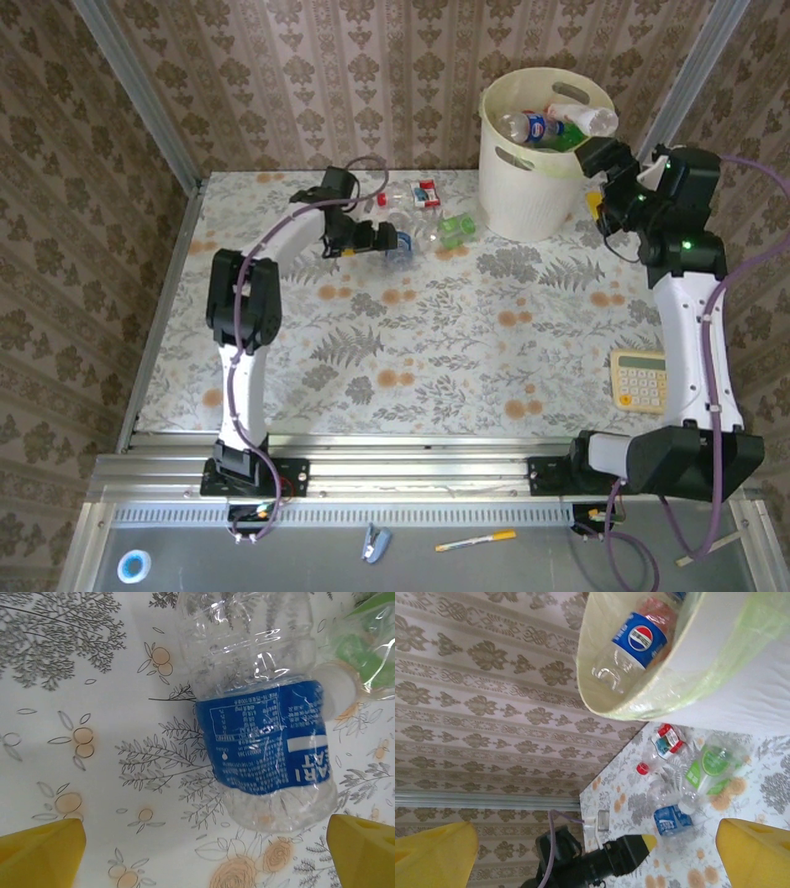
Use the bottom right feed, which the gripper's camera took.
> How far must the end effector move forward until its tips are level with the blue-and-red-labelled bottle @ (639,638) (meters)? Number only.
0.226
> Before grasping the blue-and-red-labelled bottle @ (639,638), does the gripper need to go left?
No.
